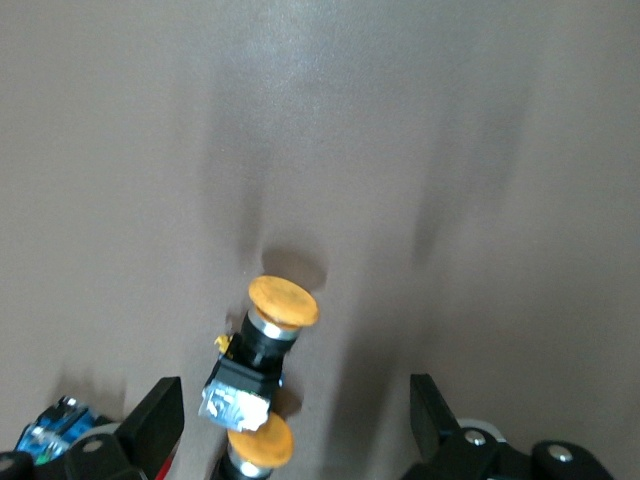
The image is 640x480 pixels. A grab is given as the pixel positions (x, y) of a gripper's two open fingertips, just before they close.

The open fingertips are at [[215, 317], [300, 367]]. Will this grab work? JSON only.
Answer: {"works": true}

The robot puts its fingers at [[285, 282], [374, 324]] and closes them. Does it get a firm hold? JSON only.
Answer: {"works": false, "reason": "finger_hits_object"}

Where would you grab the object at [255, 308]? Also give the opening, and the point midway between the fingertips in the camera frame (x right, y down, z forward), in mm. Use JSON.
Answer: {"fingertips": [[205, 317], [308, 364]], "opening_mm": 62, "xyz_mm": [-35, 55, 212]}

